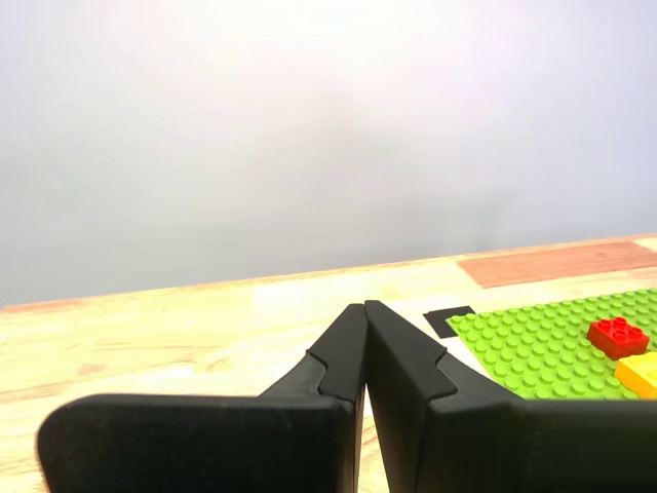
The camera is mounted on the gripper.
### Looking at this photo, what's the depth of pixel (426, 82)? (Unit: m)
0.934 metres

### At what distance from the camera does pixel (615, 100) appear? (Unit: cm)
104.5 centimetres

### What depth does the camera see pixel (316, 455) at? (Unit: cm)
3.6 centimetres

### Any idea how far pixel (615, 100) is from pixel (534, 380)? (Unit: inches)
41.3 inches

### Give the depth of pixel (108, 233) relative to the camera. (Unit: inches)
35.9 inches

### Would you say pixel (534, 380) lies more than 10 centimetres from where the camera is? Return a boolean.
true

